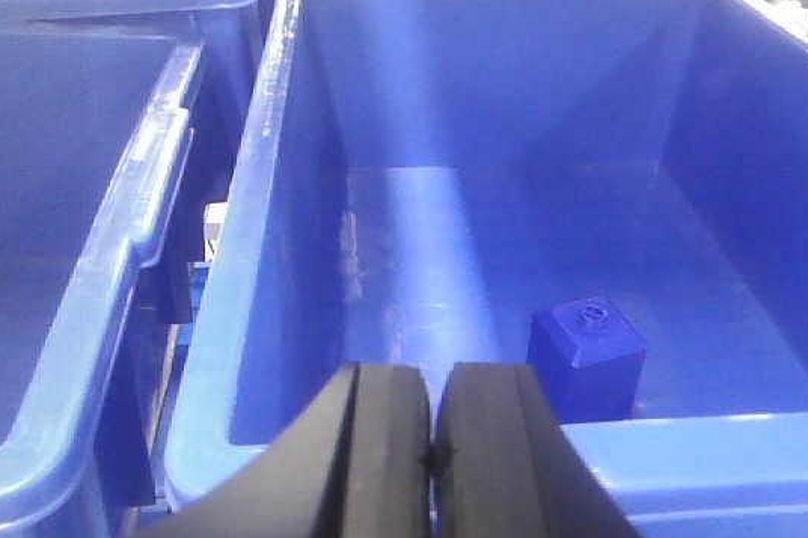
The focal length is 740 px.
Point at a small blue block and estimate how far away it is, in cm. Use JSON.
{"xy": [585, 356], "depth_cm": 37.2}
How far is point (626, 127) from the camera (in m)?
0.662
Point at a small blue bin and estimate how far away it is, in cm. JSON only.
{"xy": [481, 149], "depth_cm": 66.6}
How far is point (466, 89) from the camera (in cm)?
63.4
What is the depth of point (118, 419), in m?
0.276
